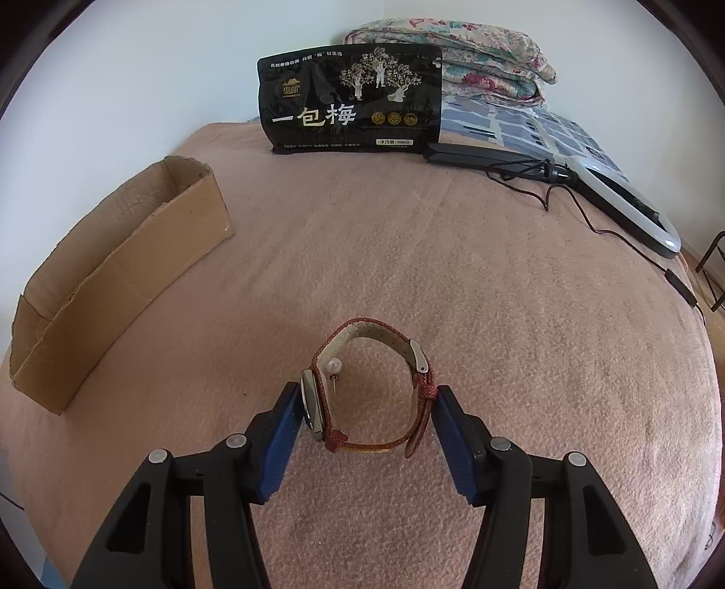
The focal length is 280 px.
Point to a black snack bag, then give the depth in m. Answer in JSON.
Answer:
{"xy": [351, 100], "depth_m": 0.270}

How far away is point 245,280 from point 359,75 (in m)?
0.279

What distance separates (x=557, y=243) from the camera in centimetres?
20.9

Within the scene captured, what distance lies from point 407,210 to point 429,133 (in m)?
0.150

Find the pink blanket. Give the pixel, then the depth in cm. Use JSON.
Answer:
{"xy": [499, 295], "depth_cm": 17.4}

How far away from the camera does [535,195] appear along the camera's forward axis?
0.784 ft

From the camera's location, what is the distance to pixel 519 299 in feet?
0.563

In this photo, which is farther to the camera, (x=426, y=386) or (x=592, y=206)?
(x=592, y=206)

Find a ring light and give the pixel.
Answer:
(635,213)

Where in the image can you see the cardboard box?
(118,281)

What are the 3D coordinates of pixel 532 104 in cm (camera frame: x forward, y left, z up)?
(62.1, -57.9, 72.3)

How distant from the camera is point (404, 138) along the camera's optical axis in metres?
0.297

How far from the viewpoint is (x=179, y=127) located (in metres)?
0.399

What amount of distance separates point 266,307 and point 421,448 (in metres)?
0.125

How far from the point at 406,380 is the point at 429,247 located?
107 millimetres

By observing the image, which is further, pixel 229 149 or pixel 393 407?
pixel 229 149

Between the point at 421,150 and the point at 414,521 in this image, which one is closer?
the point at 414,521

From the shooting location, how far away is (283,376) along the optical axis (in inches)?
5.71

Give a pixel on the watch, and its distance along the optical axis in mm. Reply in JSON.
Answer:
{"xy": [369, 399], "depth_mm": 137}

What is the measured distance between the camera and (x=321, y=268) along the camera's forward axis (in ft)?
0.628

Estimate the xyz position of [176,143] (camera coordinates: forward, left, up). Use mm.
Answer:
(415, 406, 369)

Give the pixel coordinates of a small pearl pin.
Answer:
(334, 365)

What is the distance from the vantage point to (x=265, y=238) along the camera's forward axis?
0.704 feet
